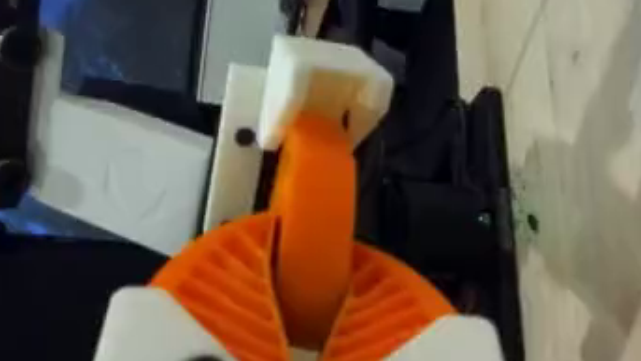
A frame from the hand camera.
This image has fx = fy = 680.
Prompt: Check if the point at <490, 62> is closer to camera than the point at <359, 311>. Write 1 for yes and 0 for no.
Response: 0

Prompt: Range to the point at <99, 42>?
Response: 2761 mm

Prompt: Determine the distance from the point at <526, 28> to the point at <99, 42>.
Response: 2567 mm

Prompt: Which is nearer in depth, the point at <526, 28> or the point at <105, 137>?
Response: The point at <105, 137>

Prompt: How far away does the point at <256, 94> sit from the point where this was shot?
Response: 267 mm

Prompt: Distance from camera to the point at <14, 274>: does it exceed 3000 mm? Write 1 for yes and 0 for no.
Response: 0

